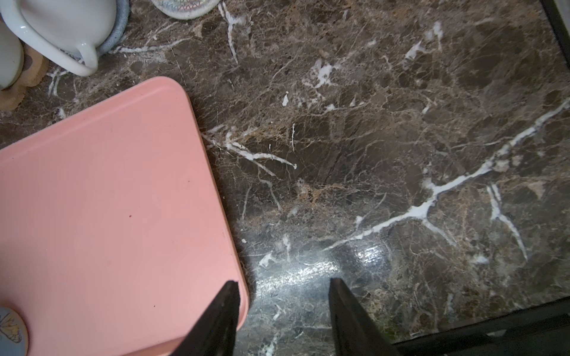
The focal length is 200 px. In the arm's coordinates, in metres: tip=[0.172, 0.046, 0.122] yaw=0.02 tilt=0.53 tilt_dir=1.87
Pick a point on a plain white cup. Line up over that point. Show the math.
Plain white cup: at (54, 25)
Where the gripper would land: (300, 231)
Error right in the picture ≈ -0.236 m
Error up in the picture ≈ 0.192 m
Picture right, in the arm's axes = (cos(yaw), sin(yaw)) = (cos(0.02), sin(0.02)) = (1.000, 0.020)
Picture up, in the arm's axes = (-sin(yaw), cos(yaw)) = (-0.020, 1.000)
Move = error right × picture right + error up × picture up = -0.236 × (1.000, 0.020) + 0.192 × (-0.020, 1.000) = (-0.240, 0.187) m
Target = tip + move = (0.172, 0.046) + (-0.240, 0.187) = (-0.068, 0.233) m
Length of the move = √((-0.240)² + 0.187²) = 0.304 m
Already lined up (within 0.02 m)? 0.304 ≥ 0.02, so no
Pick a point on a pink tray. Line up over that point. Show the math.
Pink tray: at (119, 257)
Where the gripper would land: (300, 231)
Error right in the picture ≈ -0.209 m
Error up in the picture ≈ -0.033 m
Picture right, in the arm's axes = (cos(yaw), sin(yaw)) = (cos(0.02), sin(0.02)) = (1.000, 0.020)
Picture up, in the arm's axes = (-sin(yaw), cos(yaw)) = (-0.020, 1.000)
Move = error right × picture right + error up × picture up = -0.209 × (1.000, 0.020) + (-0.033) × (-0.020, 1.000) = (-0.208, -0.037) m
Target = tip + move = (0.172, 0.046) + (-0.208, -0.037) = (-0.036, 0.009) m
Length of the move = √((-0.208)² + (-0.037)²) = 0.211 m
Already lined up (within 0.02 m)? 0.211 ≥ 0.02, so no
